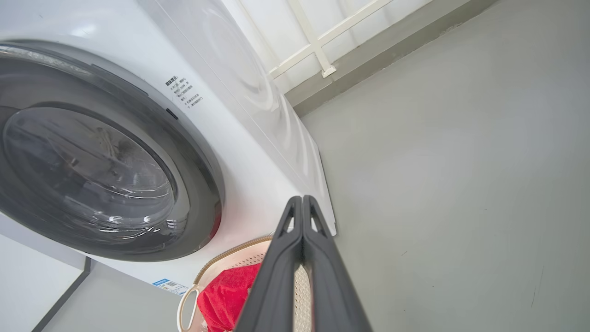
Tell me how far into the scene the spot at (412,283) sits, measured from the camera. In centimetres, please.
roughly 43.4 centimetres
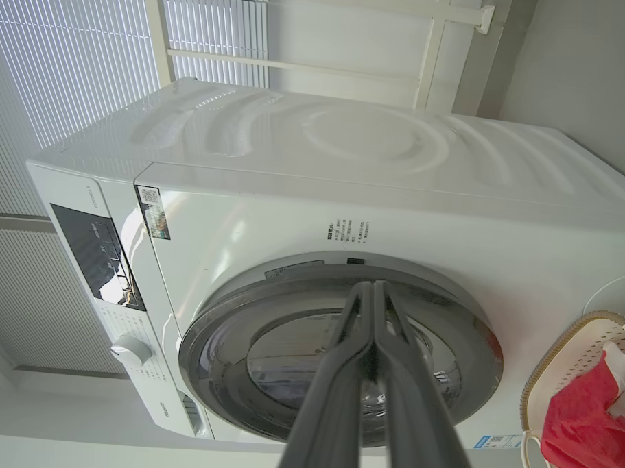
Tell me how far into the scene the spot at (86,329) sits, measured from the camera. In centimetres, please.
roughly 197.0 centimetres
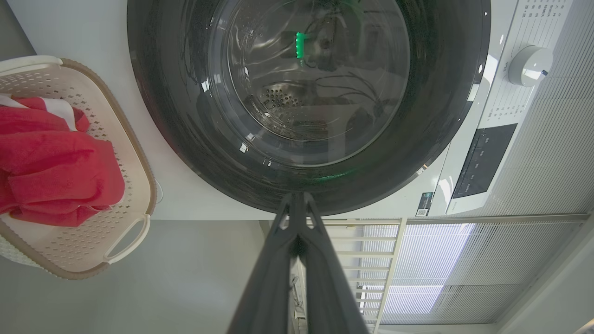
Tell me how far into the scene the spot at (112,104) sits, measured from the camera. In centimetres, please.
roughly 37.7 centimetres
